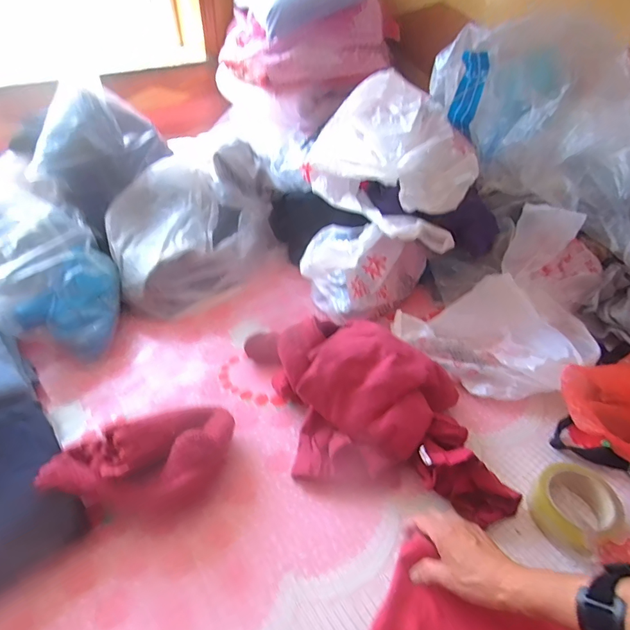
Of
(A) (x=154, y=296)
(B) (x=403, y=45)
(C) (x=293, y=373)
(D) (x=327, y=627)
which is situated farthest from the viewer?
(B) (x=403, y=45)

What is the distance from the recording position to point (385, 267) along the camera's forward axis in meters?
0.84

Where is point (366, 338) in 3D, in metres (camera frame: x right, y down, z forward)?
(0.079, 0.036, 0.658)

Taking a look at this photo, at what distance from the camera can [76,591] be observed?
1.647ft

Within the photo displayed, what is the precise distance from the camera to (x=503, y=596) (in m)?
0.41

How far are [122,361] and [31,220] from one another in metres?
0.33

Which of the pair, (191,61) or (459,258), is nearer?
(459,258)

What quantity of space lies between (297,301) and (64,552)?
0.57 metres

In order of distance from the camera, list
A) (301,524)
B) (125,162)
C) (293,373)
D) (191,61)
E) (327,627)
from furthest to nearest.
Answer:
(191,61), (125,162), (293,373), (301,524), (327,627)

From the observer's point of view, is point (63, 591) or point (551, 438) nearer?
point (63, 591)

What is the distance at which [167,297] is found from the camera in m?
0.86

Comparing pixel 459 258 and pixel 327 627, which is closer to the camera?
pixel 327 627

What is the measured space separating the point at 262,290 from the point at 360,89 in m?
0.48

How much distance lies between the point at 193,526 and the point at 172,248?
517 millimetres

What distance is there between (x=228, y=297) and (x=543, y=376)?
617 millimetres

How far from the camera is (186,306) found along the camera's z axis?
2.920 ft

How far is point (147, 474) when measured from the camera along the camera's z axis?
54.5 cm

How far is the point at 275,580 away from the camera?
1.680ft

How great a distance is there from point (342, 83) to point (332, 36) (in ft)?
0.45

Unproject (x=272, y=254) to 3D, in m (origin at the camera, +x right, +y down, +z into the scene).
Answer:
(-0.098, -0.139, 0.973)

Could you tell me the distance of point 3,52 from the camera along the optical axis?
1.49 m

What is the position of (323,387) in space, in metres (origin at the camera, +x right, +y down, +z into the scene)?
(0.012, 0.104, 0.613)

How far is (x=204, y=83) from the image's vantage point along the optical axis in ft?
5.55
